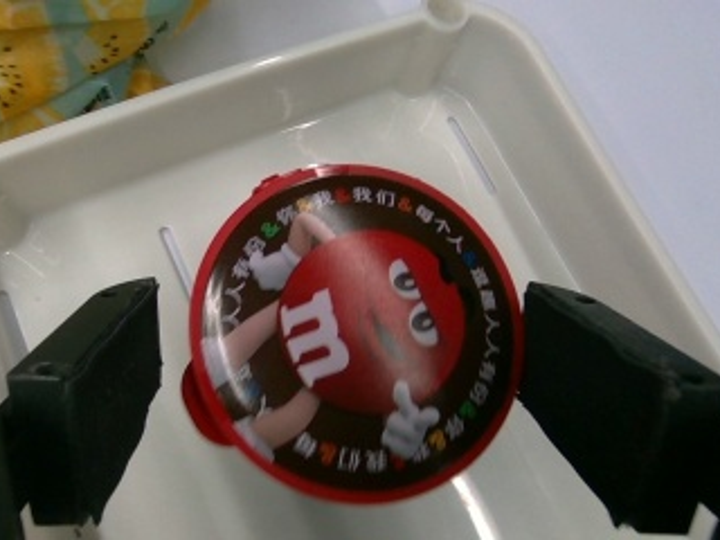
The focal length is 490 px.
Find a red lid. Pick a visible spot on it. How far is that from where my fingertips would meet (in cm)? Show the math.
Where the fingertips would meet: at (328, 298), depth ≈ 11.2 cm
Red lid: at (352, 376), depth ≈ 8.9 cm
Forward = object depth - fingertip depth = 8.9 - 11.2 = -2.3 cm
Right of the fingertips ≈ 0.3 cm
Down from the fingertips ≈ 1.3 cm
Total distance = √(forward² + right² + down²) = √((-2.3)² + 0.3² + 1.3²) = 2.7 cm
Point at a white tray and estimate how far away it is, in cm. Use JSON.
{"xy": [21, 223], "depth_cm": 16.0}
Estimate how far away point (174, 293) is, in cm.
16.6
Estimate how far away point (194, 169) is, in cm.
17.7
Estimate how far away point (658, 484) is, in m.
0.07
